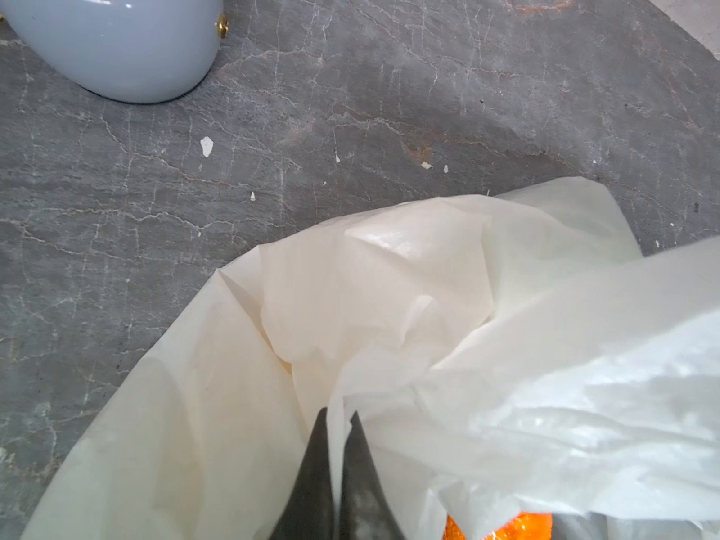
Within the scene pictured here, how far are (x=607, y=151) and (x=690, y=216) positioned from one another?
96 mm

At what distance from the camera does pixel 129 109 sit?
14.1 centimetres

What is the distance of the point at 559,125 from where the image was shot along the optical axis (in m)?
0.236

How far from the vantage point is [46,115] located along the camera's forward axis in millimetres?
129

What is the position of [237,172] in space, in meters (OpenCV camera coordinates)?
(-0.066, -0.049, 0.155)

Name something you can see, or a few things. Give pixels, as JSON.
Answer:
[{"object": "bag", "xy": [420, 289]}]

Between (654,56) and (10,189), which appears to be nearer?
(10,189)

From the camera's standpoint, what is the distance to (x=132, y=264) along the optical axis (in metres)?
0.134

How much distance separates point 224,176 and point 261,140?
2.8 cm

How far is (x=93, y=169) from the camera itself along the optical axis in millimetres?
133

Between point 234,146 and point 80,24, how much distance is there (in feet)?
0.228

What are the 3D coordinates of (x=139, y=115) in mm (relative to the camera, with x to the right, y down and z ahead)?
(-112, -73, 142)

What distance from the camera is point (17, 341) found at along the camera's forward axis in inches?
4.63

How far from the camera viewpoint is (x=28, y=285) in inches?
4.75

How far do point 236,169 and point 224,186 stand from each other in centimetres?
1.1

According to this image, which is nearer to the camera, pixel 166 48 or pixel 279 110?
pixel 166 48

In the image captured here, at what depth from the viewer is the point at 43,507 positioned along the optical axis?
0.115 metres

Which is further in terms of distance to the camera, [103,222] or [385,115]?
[385,115]
